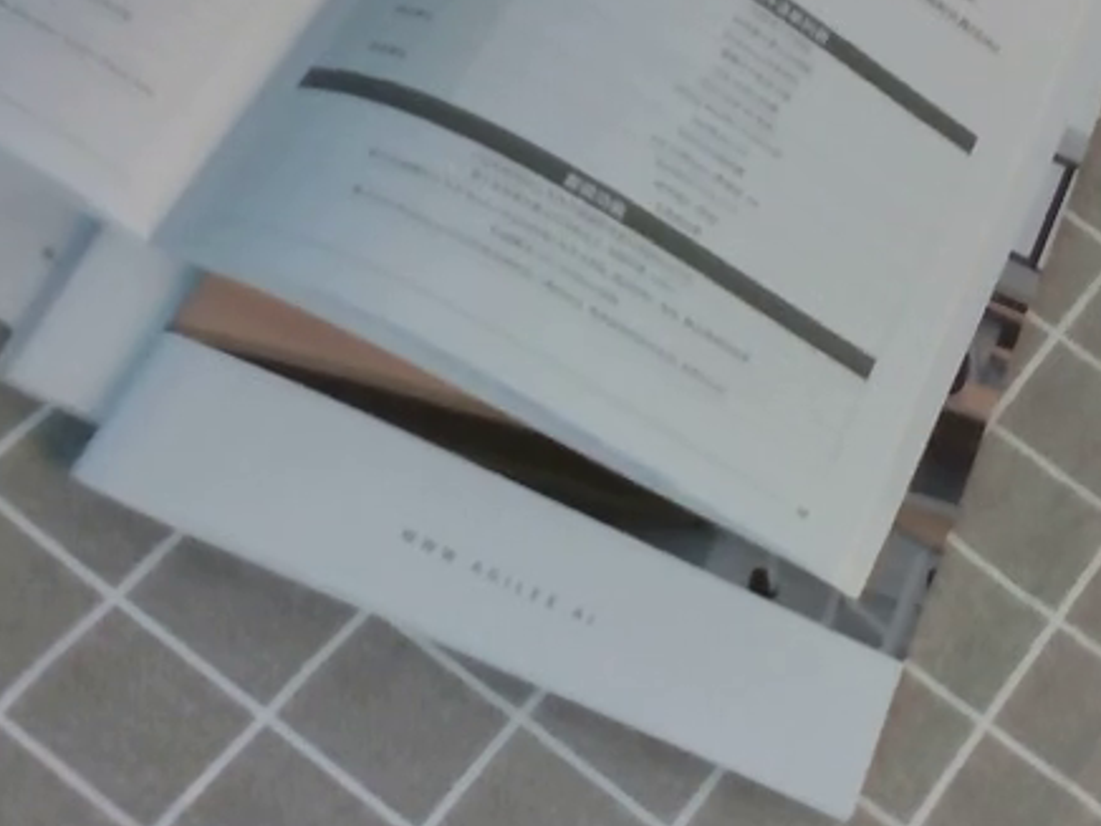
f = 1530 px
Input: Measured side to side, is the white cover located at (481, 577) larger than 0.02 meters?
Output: yes
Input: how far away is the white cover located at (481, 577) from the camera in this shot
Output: 39.1 centimeters
